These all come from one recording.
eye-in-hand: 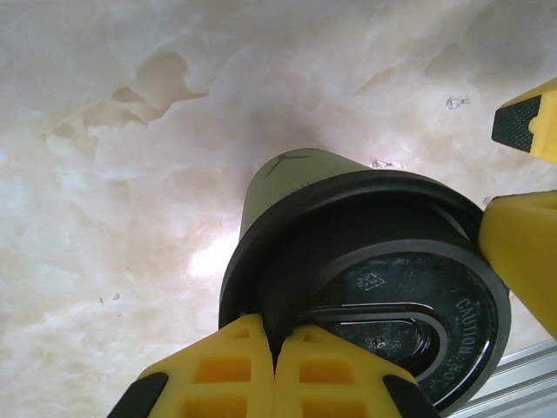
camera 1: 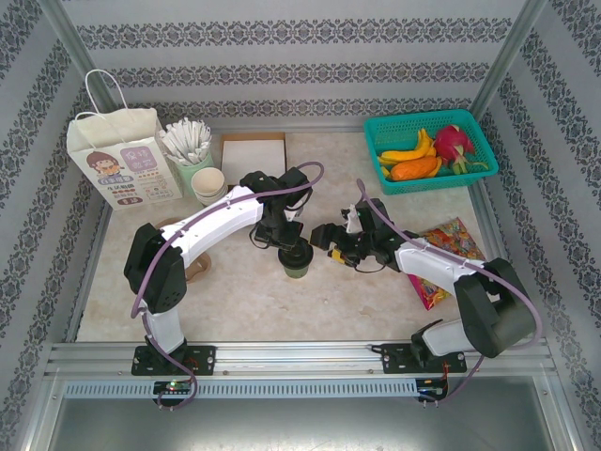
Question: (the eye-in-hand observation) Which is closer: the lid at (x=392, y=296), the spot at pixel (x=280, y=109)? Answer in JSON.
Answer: {"result": "lid at (x=392, y=296)"}

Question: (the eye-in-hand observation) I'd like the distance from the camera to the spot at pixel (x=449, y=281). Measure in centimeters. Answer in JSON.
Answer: {"result_cm": 8.8}

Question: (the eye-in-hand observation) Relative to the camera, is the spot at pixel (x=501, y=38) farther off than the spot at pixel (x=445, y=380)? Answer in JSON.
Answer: {"result": true}

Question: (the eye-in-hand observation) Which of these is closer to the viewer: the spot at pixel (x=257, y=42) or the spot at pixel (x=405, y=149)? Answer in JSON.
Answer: {"result": "spot at pixel (x=257, y=42)"}

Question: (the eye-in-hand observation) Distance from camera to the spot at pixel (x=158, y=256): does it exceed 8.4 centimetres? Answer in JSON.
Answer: {"result": true}

